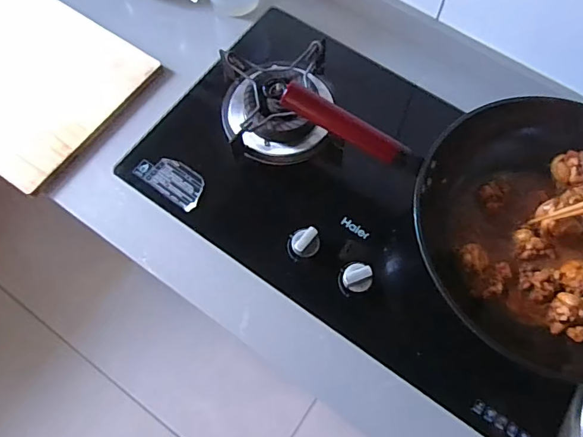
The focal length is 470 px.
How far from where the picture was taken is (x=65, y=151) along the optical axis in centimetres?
75.3

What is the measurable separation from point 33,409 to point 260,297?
1.037 metres

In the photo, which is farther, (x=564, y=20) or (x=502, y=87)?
(x=502, y=87)

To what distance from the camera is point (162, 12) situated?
3.251 feet

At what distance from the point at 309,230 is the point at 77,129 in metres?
0.406

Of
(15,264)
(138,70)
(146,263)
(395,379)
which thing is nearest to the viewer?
(395,379)

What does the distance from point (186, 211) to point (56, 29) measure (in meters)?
0.393

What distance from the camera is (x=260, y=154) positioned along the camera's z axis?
74.3 cm

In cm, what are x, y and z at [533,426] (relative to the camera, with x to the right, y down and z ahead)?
(31.6, 26.9, 61.1)

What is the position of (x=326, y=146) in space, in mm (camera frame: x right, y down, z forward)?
(58, -118, 753)

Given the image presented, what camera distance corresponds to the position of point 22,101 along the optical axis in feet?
2.452

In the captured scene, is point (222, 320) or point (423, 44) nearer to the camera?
point (222, 320)

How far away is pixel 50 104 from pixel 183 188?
249 mm

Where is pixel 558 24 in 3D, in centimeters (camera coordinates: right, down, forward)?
(41.2, -29.9, 68.0)

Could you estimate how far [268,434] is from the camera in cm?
130.9

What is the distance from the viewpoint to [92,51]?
0.789m

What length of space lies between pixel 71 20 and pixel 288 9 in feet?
1.242

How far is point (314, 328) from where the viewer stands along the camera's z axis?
2.191ft

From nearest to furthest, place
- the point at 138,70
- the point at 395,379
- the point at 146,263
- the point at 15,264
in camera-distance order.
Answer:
the point at 395,379, the point at 146,263, the point at 138,70, the point at 15,264

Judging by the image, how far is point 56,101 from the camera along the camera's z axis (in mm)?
757

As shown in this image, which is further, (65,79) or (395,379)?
(65,79)

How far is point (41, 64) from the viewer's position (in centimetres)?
77.3

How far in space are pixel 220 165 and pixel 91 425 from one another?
996mm
